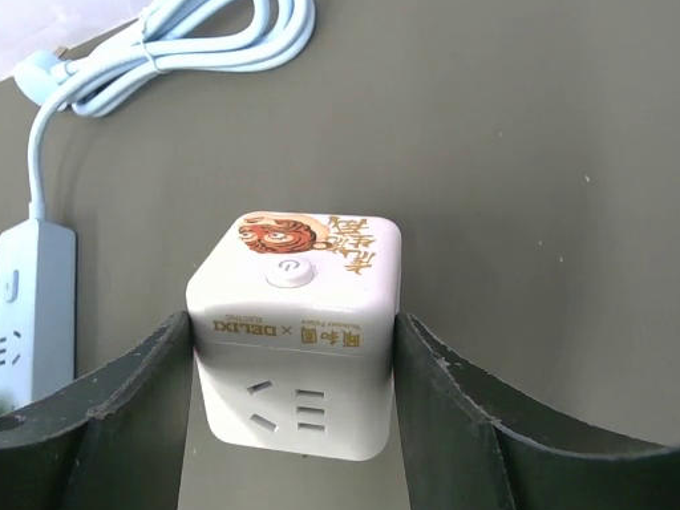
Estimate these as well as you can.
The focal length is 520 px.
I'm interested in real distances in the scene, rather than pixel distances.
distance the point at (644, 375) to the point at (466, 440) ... 108 millimeters
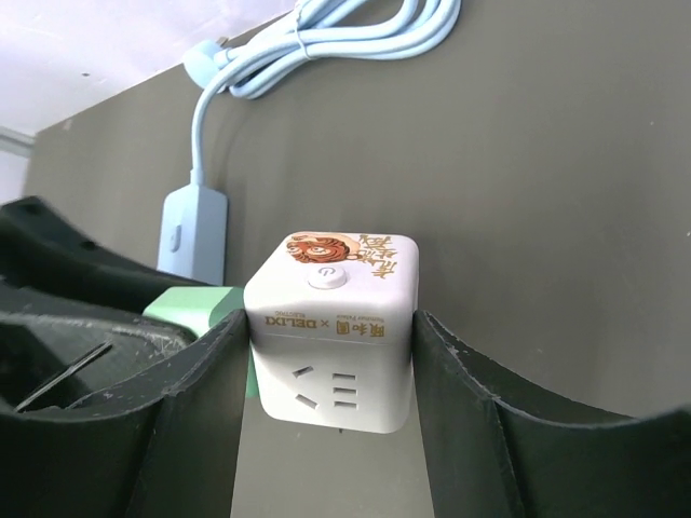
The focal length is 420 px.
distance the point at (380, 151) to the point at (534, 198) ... 88 millimeters
